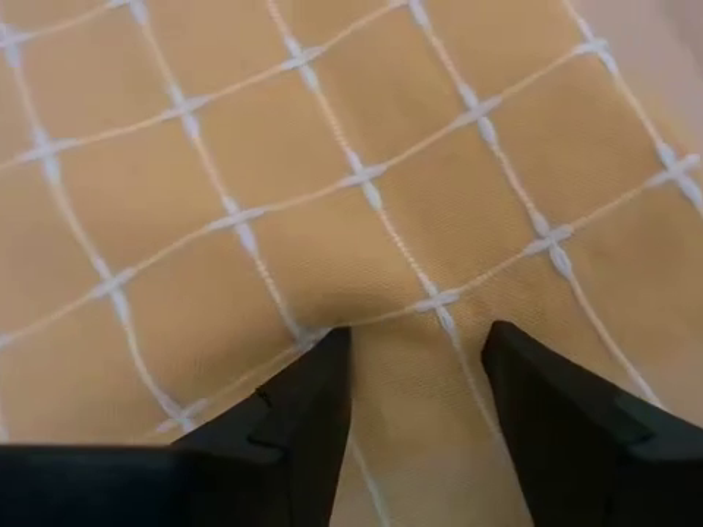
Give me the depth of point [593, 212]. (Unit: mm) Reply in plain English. From where the picture was taken, point [593, 212] is about 102 millimeters away.
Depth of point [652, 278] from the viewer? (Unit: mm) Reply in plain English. Seen from the camera, point [652, 278] lies at a depth of 100 millimeters.
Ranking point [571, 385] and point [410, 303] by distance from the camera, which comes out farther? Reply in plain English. From the camera's viewpoint, the farther of point [571, 385] and point [410, 303] is point [410, 303].
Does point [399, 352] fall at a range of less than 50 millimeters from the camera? nope
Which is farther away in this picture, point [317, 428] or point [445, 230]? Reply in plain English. Of point [317, 428] and point [445, 230], the more remote from the camera is point [445, 230].
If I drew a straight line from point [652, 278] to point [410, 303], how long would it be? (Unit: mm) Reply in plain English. Point [652, 278] and point [410, 303] sit about 54 millimeters from each other.
